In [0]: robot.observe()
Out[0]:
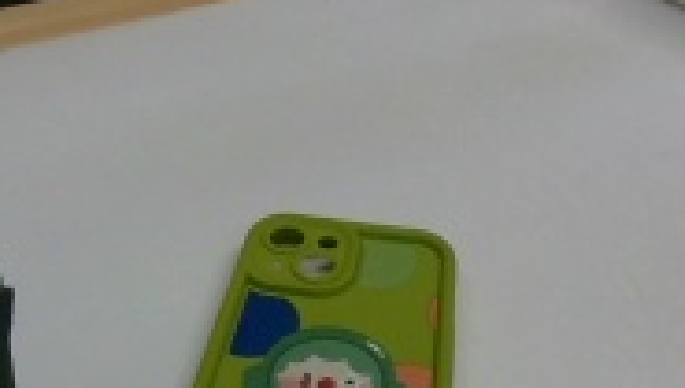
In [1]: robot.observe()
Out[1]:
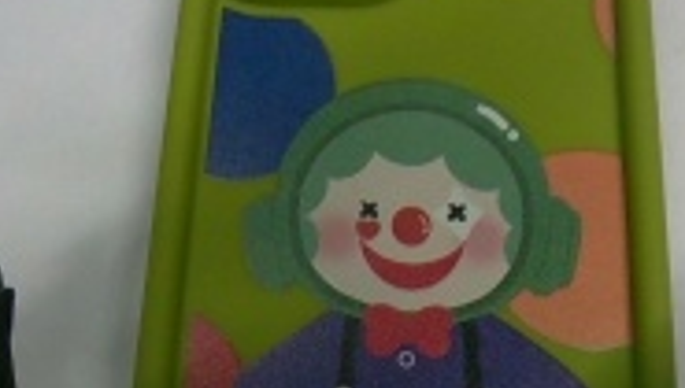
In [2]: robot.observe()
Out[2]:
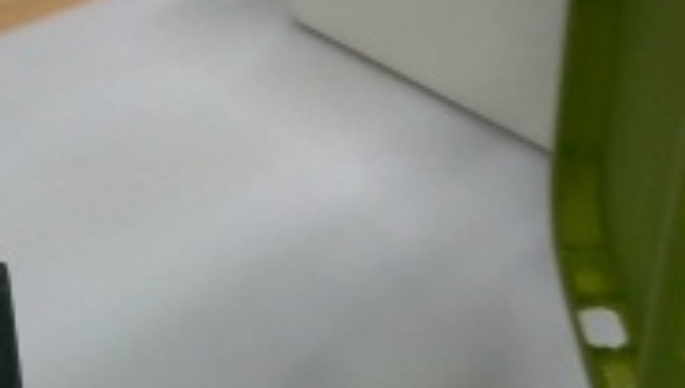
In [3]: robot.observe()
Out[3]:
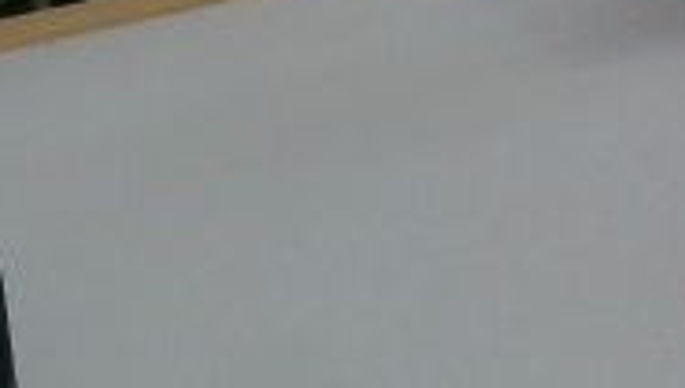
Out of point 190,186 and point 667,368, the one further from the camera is point 190,186.
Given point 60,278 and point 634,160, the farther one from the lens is point 634,160.
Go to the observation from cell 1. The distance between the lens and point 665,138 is 5.3 in.
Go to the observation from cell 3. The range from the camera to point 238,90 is 14.8 in.
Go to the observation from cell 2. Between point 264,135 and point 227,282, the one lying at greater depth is point 264,135.
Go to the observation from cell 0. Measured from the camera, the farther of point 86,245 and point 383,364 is point 86,245.
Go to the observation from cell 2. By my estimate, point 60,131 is 13.6 in from the camera.
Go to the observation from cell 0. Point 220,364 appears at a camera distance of 9.4 in.
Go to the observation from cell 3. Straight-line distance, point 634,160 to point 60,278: 8.7 in.
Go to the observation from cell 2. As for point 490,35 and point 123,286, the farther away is point 490,35.
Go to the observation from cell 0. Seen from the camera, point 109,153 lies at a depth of 13.6 in.
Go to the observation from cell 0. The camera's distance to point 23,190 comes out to 12.7 in.
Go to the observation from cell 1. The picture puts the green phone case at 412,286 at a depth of 4.5 in.
